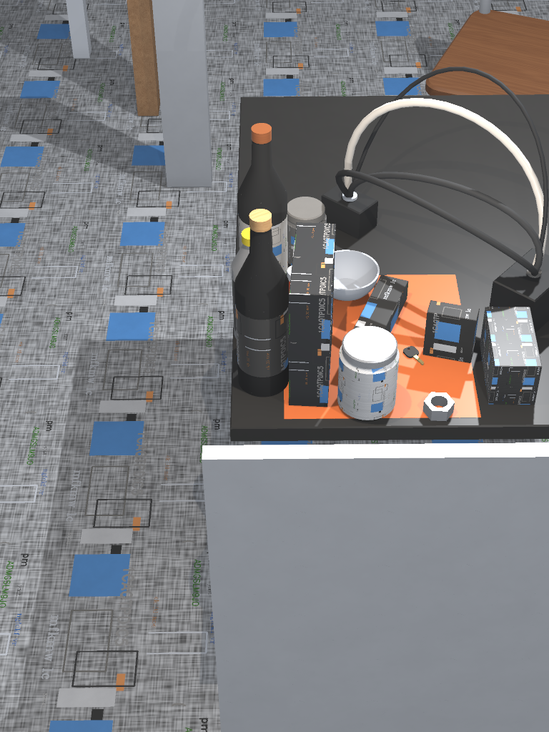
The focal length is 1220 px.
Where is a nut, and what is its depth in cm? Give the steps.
Position in the image: (438, 401)
Edges: (423, 406), (453, 406)
Size in pixels = 453 - 423 = 30 px
Real size ≈ 4.3 cm
Depth = focal length · real size / size in pixels = 1220 · 4.3 / 30 = 174.9 cm
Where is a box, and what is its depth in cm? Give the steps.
Position in the image: (450, 331)
Edges: (425, 327), (476, 335)
Size in pixels = √((476 - 425)² + (335 - 327)²) = 52 px
Real size ≈ 7.5 cm
Depth = focal length · real size / size in pixels = 1220 · 7.5 / 52 = 176.0 cm
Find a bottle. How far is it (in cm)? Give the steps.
Position in the image: (261, 314)
Edges: (235, 302), (288, 302)
Size in pixels = 288 - 235 = 53 px
Real size ≈ 7.4 cm
Depth = focal length · real size / size in pixels = 1220 · 7.4 / 53 = 170.3 cm
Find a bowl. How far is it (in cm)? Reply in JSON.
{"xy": [354, 274], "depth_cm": 199.5}
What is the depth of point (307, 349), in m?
1.71
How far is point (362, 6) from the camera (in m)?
4.05
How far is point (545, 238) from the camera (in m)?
1.87
